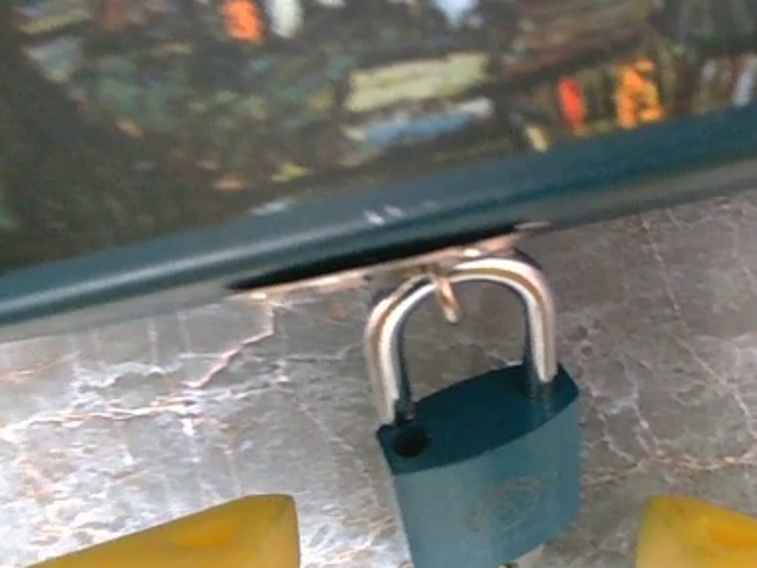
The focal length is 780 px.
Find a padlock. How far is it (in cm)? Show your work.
Location: (483, 455)
Opposite edges: (381, 442), (576, 389)
Size in pixels = √((576 - 381)² + (442 - 389)²) = 202 px
Real size ≈ 2.4 cm
Depth = focal length · real size / size in pixels = 780 · 2.4 / 202 = 9.3 cm
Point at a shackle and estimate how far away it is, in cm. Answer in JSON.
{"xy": [513, 271], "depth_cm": 8.1}
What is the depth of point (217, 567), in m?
0.07
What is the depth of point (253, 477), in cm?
12.5
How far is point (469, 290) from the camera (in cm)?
12.0
